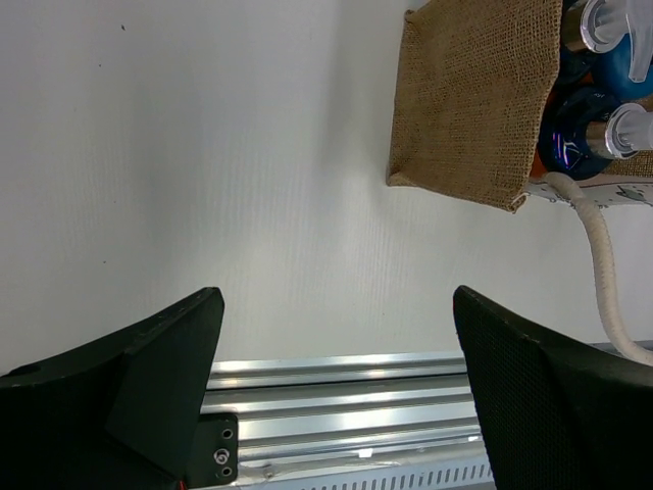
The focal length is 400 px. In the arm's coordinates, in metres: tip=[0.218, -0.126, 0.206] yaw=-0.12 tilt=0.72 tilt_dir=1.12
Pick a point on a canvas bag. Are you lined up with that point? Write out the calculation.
Canvas bag: at (470, 102)
Spot straight below the gripper: (273, 225)
Error right in the picture ≈ 0.111 m
Error up in the picture ≈ 0.087 m
Picture right, in the arm's axes = (cos(yaw), sin(yaw)) = (cos(-0.12), sin(-0.12)) = (0.993, -0.120)
Picture up, in the arm's axes = (-sin(yaw), cos(yaw)) = (0.120, 0.993)
Move = error right × picture right + error up × picture up = 0.111 × (0.993, -0.120) + 0.087 × (0.120, 0.993) = (0.121, 0.073) m
Goal = tip + move = (0.218, -0.126) + (0.121, 0.073) = (0.339, -0.053) m
Length of the move = √(0.121² + 0.073²) = 0.141 m
Lined up (within 0.02 m)? 0.141 ≥ 0.02, so no
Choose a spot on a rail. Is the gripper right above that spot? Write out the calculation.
Rail: at (337, 383)
Spot straight below the gripper: (273, 225)
Error right in the picture ≈ 0.056 m
Error up in the picture ≈ -0.157 m
Picture right, in the arm's axes = (cos(yaw), sin(yaw)) = (cos(-0.12), sin(-0.12)) = (0.993, -0.120)
Picture up, in the arm's axes = (-sin(yaw), cos(yaw)) = (0.120, 0.993)
Move = error right × picture right + error up × picture up = 0.056 × (0.993, -0.120) + (-0.157) × (0.120, 0.993) = (0.037, -0.163) m
Goal = tip + move = (0.218, -0.126) + (0.037, -0.163) = (0.255, -0.289) m
Length of the move = √(0.037² + (-0.163)²) = 0.167 m
Lined up (within 0.02 m)? 0.167 ≥ 0.02, so no
